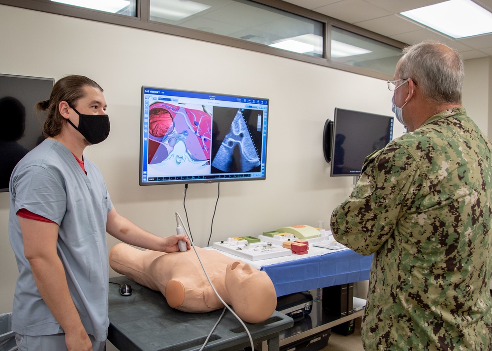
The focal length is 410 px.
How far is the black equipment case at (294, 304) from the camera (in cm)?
270.3
